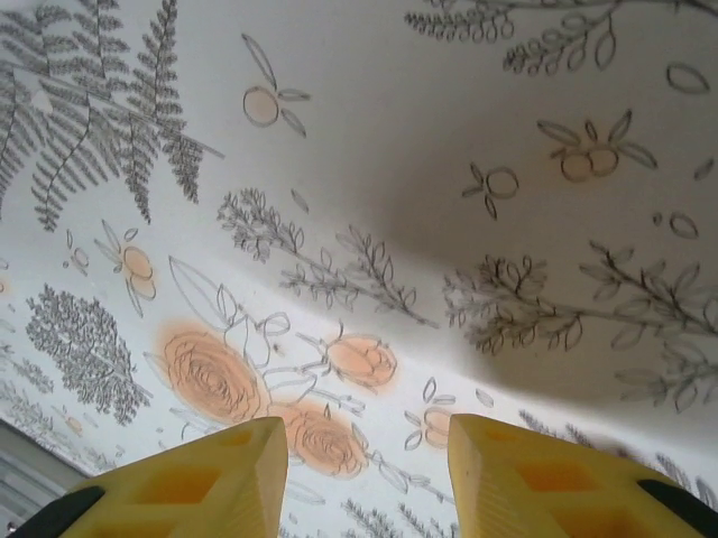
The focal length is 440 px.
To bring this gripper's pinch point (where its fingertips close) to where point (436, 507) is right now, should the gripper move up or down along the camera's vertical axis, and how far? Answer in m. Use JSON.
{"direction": "down", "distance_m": 0.035}

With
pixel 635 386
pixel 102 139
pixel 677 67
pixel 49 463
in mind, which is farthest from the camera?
pixel 49 463

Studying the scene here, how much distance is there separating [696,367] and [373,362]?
0.225 ft

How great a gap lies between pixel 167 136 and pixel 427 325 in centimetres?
7.7

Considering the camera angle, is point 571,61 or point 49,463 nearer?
point 571,61

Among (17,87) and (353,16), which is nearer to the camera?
(353,16)

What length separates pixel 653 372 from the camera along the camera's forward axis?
0.087 m

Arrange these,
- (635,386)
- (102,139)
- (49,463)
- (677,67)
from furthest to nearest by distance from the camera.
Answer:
(49,463)
(102,139)
(635,386)
(677,67)

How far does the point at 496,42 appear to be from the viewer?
0.072 metres

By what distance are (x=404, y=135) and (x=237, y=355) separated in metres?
0.084

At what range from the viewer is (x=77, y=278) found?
144mm

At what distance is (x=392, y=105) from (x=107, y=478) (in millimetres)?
79

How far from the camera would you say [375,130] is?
0.086m

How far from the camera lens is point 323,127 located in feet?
0.294

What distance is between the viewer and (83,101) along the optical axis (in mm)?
110

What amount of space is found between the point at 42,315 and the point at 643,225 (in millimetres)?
193

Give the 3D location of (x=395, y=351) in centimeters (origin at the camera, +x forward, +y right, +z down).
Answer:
(10.9, 0.8, 2.0)

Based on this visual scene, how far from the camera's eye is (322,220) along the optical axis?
0.327 ft

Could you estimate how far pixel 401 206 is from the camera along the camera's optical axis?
0.091 metres

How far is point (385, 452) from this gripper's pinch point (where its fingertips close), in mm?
38

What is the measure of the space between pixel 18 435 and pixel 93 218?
191mm

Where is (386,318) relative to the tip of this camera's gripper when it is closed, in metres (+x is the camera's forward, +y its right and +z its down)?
(0.012, 0.005, -0.024)

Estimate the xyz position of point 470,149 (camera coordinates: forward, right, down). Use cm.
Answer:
(8.1, 2.0, -2.2)

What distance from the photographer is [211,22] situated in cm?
8.8

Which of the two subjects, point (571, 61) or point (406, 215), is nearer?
point (571, 61)

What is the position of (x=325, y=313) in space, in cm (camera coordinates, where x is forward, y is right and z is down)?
(11.1, -0.9, 1.1)

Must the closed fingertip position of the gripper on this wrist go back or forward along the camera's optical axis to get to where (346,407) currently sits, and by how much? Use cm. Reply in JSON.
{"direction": "forward", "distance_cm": 3.1}
